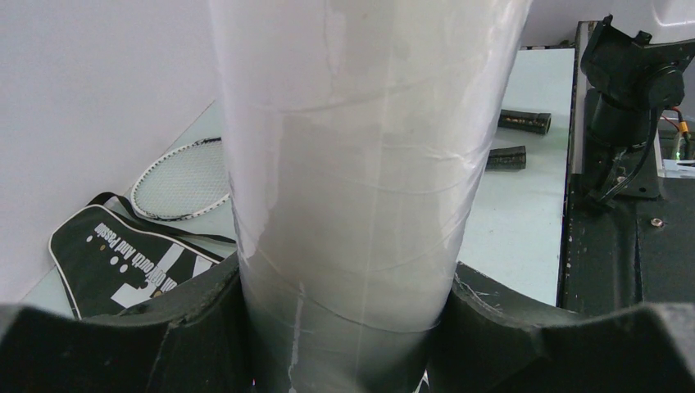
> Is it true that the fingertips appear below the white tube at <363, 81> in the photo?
Yes.
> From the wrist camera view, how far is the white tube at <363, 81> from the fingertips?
Approximately 10.2 centimetres.
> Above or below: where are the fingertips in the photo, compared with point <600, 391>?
Above.
